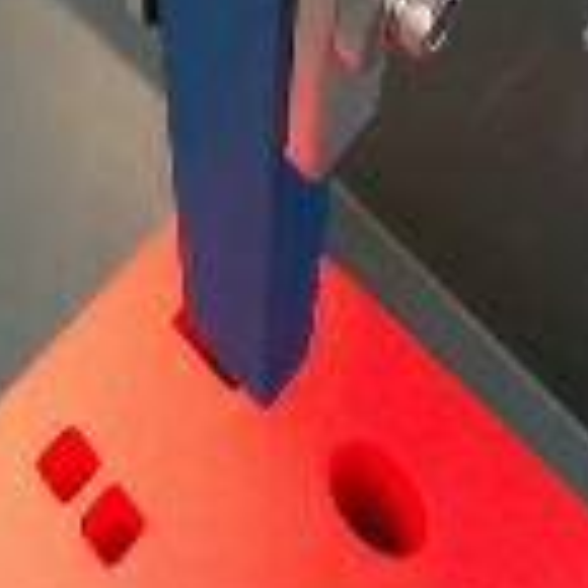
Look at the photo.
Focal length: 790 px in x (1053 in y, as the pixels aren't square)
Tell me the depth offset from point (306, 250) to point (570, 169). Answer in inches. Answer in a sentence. The depth of point (570, 169) exceeds that of point (306, 250) by 5.5 inches.
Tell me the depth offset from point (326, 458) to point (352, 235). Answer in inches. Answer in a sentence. The depth of point (352, 235) exceeds that of point (326, 458) by 4.0 inches.
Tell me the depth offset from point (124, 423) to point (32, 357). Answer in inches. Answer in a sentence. The depth of point (32, 357) exceeds that of point (124, 423) by 2.5 inches.
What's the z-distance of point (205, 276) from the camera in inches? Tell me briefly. Along the camera's viewing axis, point (205, 276) is 7.8 inches out.
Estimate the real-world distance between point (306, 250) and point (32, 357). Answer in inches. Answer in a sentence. The actual distance between point (306, 250) and point (32, 357) is close to 8.4 inches.
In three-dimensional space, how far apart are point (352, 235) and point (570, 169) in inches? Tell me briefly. The distance from point (352, 235) to point (570, 169) is 4.2 inches.
